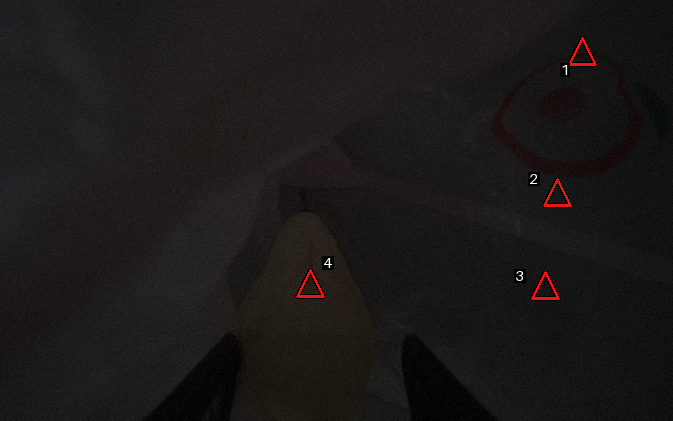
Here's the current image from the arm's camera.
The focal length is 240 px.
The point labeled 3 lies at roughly 11 cm from the camera.
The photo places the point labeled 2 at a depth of 11 cm.
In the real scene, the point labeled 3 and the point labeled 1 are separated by 10 cm, point to point.
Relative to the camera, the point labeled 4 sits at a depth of 9 cm.
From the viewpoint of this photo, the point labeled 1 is 11 cm away.
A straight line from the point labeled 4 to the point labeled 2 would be 12 cm long.
